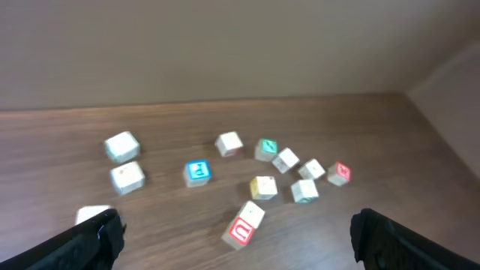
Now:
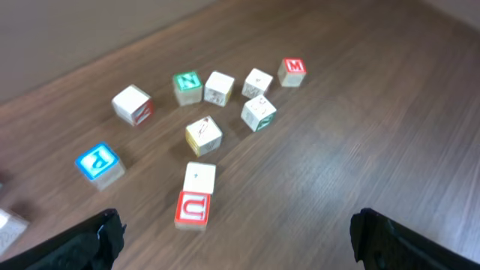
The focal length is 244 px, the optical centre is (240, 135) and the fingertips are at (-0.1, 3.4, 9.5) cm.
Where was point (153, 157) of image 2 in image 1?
[225, 183]
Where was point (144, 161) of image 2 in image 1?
[219, 183]
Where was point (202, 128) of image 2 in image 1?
[266, 183]
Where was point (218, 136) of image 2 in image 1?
[274, 193]
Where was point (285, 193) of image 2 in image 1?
[298, 256]
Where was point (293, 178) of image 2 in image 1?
[308, 249]
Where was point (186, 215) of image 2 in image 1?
[235, 233]
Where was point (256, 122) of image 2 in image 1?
[300, 197]
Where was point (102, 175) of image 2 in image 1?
[197, 180]
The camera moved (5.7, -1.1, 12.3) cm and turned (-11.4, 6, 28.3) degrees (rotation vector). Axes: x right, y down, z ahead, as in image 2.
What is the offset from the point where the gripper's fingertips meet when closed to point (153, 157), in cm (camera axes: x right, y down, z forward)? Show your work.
Same point in image 1: (225, 183)
Lens distortion: small
Corrected for the turn = (225, 183) rotated by (11.4, -6, -28.3) degrees = (213, 143)
Parallax in x = 213 - 153 = 60 px
Pixels from centre = 213 - 240 = -27 px
Depth = (focal length * move right - pixels from centre * move ahead) / parallax = (244 * 5.7 - (-27) * 12.3) / 60 = (1390.8 - (-332.1)) / 60 = 1722.9 / 60 = 28.7 cm
Right of the camera = (x - centre x) * depth / focal length = (153 - 240) * 28.7 / 244 = -10.2 cm
Down from the camera = (y - centre y) * depth / focal length = (157 - 135) * 28.7 / 244 = 2.6 cm
From the fingertips = (right, down, depth) - fingertips = (-10.2, 2.6, 28.7) - (-0.1, 3.4, 9.5) = (-10.1, -0.8, 19.2) cm
Would closing now pinch that exact spot? no
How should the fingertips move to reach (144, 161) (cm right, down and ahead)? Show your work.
Same point in image 1: (219, 183)
Lens distortion: small
Corrected for the turn = (219, 183) rotated by (11.4, -6, -28.3) degrees = (208, 146)
Parallax in x = 208 - 144 = 64 px
Pixels from centre = 208 - 240 = -32 px
Depth = (focal length * move right - pixels from centre * move ahead) / parallax = (244 * 5.7 - (-32) * 12.3) / 64 = (1390.8 - (-393.6)) / 64 = 1784.4 / 64 = 27.9 cm
Right of the camera = (x - centre x) * depth / focal length = (144 - 240) * 27.9 / 244 = -11.0 cm
Down from the camera = (y - centre y) * depth / focal length = (161 - 135) * 27.9 / 244 = 3.0 cm
From the fingertips = (right, down, depth) - fingertips = (-11.0, 3.0, 27.9) - (-0.1, 3.4, 9.5) = (-10.9, -0.4, 18.4) cm
Would closing now pinch that exact spot? no
